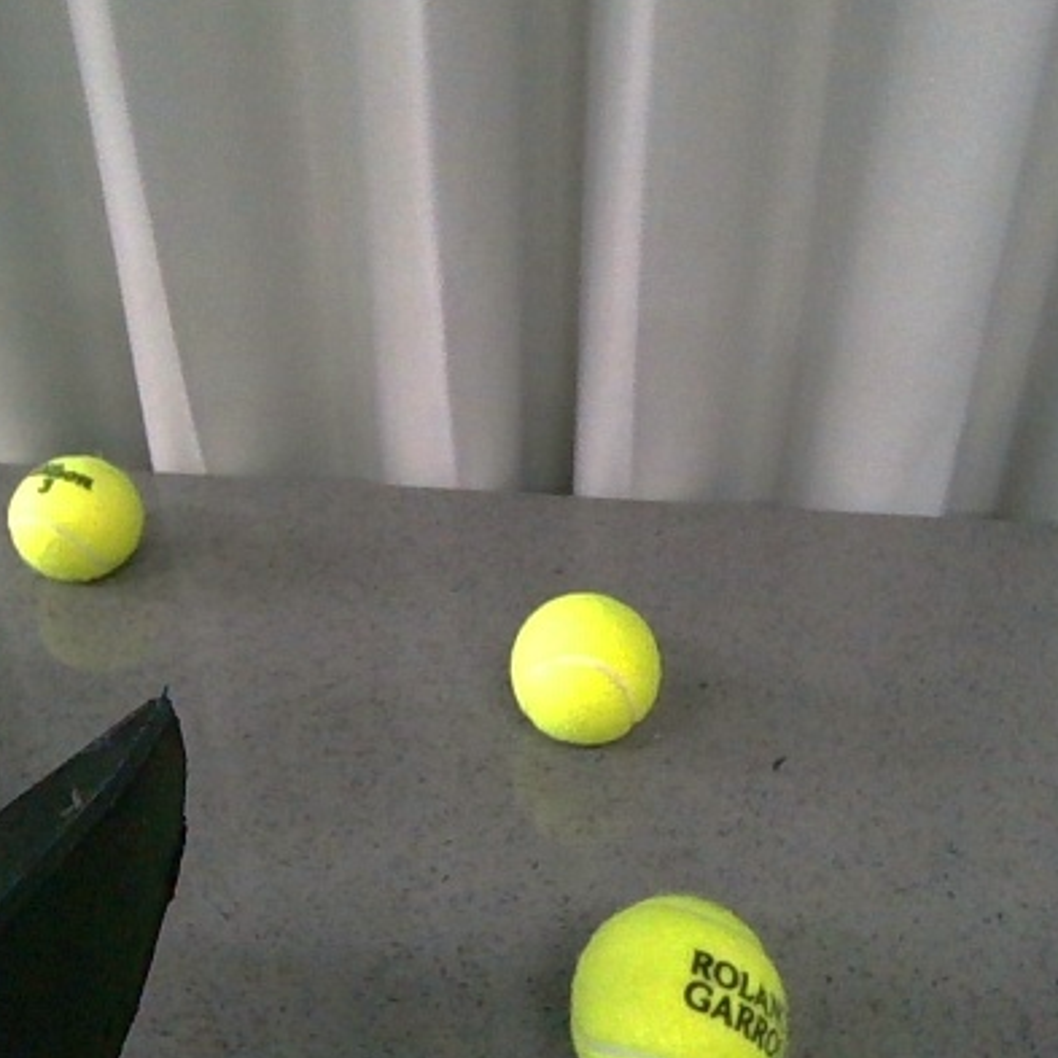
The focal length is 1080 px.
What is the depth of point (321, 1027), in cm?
37.3
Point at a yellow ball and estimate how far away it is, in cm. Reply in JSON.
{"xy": [677, 986], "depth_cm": 32.1}
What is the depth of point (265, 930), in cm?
40.8
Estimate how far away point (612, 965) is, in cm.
33.3
